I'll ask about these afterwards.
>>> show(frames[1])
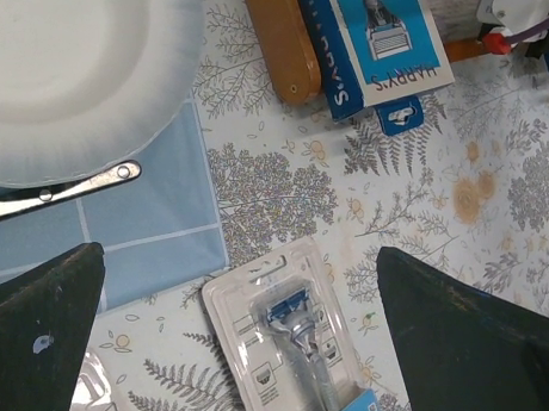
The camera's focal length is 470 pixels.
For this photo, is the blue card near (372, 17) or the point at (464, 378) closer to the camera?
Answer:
the point at (464, 378)
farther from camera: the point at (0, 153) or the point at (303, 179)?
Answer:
the point at (303, 179)
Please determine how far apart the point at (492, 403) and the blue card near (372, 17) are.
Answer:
0.310m
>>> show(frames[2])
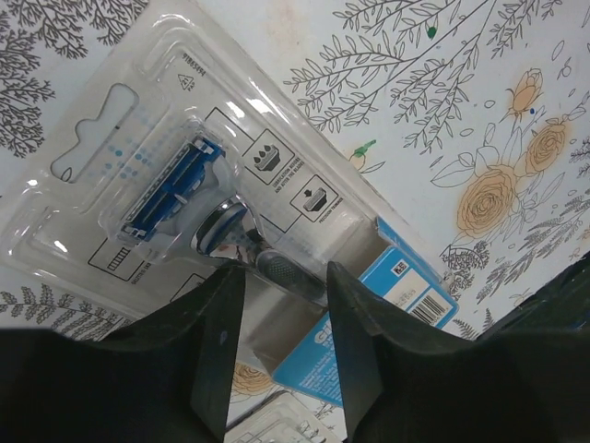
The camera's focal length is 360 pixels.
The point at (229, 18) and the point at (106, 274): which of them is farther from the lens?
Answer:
the point at (106, 274)
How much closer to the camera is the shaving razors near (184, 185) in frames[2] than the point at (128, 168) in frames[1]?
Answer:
0.155m
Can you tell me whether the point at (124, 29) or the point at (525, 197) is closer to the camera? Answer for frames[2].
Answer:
the point at (124, 29)
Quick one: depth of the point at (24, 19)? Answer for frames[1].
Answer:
0.245m
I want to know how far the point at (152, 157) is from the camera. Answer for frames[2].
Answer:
0.119m
